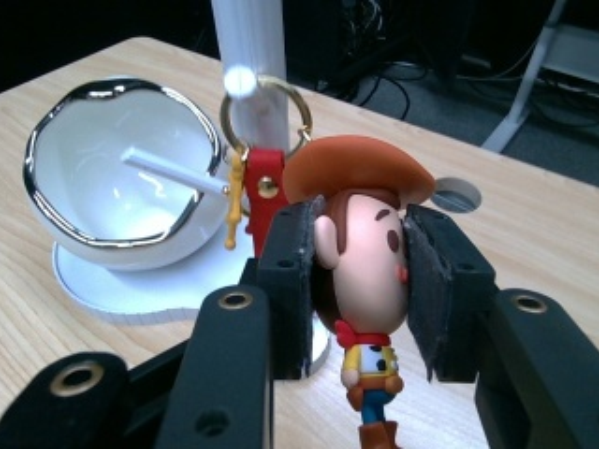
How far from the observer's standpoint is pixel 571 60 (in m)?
1.26

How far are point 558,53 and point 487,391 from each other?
61.88 inches

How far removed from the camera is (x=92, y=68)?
578 mm

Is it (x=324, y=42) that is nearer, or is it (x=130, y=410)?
(x=130, y=410)

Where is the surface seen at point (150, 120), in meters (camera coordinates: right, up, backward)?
(-0.108, 0.076, -0.303)

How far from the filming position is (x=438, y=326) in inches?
3.01

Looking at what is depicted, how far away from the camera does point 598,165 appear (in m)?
1.34

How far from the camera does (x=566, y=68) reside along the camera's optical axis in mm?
1288

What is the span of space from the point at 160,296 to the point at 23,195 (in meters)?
0.21

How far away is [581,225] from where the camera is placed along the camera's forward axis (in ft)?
1.12

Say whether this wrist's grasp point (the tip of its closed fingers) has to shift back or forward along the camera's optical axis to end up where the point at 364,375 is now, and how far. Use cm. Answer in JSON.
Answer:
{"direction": "back", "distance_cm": 3.0}

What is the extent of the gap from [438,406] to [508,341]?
0.21 m

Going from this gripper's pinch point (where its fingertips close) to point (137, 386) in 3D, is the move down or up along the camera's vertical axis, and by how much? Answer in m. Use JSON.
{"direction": "down", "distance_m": 0.019}

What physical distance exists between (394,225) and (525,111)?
1.65 m

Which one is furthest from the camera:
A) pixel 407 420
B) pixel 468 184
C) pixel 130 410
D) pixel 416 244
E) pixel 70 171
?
pixel 468 184

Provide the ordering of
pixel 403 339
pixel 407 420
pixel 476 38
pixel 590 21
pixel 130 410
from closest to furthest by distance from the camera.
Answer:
pixel 130 410, pixel 407 420, pixel 403 339, pixel 590 21, pixel 476 38

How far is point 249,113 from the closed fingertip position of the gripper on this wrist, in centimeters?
5.9

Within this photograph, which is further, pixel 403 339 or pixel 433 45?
pixel 433 45

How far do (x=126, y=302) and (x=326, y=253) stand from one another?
0.24 metres

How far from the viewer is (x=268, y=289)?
0.246 feet

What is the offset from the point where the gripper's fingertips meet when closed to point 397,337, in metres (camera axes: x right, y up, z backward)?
(0.052, -0.072, -0.166)

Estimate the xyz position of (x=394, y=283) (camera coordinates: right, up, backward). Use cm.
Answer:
(2.1, -1.3, -9.1)

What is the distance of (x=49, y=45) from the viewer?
1.05m

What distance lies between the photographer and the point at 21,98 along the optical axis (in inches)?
20.80

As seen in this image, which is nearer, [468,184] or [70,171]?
[70,171]

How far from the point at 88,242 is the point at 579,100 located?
76.94 inches

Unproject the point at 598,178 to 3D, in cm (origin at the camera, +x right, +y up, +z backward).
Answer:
(100.0, 15.4, -129.3)
